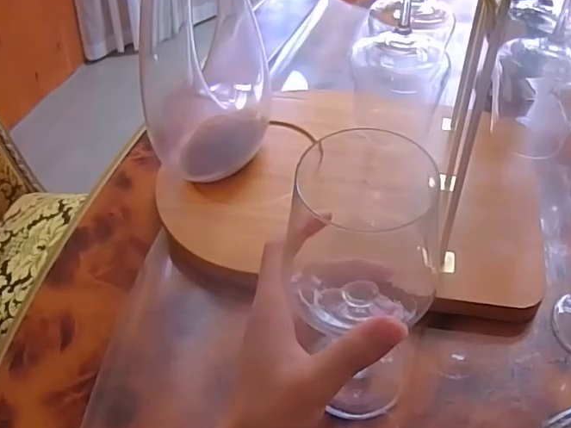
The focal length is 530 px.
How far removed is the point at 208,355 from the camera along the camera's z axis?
44.6cm

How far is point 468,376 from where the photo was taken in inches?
15.31

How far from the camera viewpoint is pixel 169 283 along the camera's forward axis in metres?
0.528

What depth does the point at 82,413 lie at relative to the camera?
0.402 m

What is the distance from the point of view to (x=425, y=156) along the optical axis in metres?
0.532

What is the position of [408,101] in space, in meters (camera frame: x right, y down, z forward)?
(0.134, -0.130, 0.585)

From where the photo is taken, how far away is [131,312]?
48.1 cm

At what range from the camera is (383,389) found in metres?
0.391

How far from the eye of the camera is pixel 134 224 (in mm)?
550

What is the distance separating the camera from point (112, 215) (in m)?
0.564
